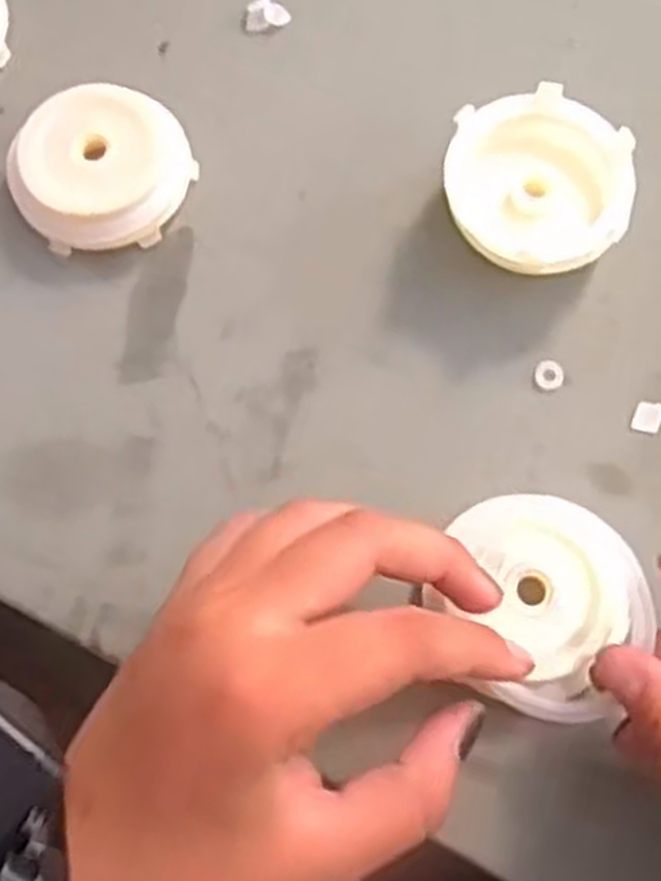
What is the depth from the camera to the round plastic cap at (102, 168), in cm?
34.4
